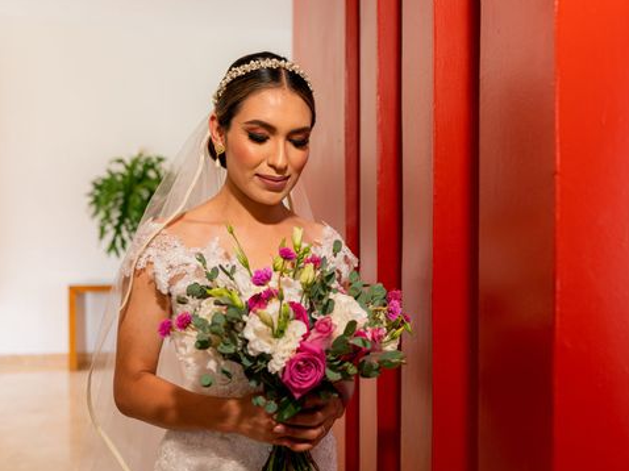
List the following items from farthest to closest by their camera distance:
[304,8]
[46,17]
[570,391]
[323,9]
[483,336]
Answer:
[46,17] → [304,8] → [323,9] → [483,336] → [570,391]

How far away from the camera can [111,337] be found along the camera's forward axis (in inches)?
65.3

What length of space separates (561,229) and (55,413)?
480 centimetres

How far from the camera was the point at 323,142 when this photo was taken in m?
2.47

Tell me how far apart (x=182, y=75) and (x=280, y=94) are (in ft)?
18.0

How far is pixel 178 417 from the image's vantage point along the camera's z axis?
1141 mm

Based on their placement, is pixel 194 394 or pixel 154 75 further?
pixel 154 75

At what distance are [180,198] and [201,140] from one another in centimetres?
16

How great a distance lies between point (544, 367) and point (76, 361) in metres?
6.04

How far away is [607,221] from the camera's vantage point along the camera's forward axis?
89 cm

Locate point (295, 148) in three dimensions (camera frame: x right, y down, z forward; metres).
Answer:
(-0.04, -0.19, 1.24)

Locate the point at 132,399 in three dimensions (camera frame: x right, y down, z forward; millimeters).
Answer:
(-361, 327, 1166)

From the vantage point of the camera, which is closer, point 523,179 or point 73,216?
point 523,179

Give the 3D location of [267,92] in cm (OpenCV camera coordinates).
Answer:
(-9, -29, 120)

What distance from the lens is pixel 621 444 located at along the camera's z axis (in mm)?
884

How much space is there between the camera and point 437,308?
126 centimetres

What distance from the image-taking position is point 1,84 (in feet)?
20.0

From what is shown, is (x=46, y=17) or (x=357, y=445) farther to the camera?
(x=46, y=17)

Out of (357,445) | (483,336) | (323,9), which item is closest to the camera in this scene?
(483,336)

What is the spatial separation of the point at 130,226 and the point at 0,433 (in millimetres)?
2234

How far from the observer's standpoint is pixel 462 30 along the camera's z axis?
4.06 feet

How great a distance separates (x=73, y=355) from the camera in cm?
602

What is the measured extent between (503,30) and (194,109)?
5.67 metres
